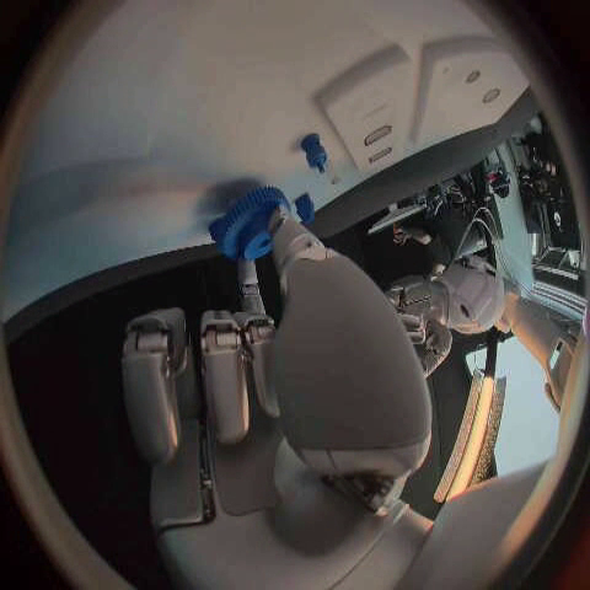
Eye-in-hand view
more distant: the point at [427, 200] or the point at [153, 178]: point at [427, 200]
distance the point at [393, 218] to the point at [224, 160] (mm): 1511
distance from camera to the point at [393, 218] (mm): 1189
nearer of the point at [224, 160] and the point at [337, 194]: point at [224, 160]
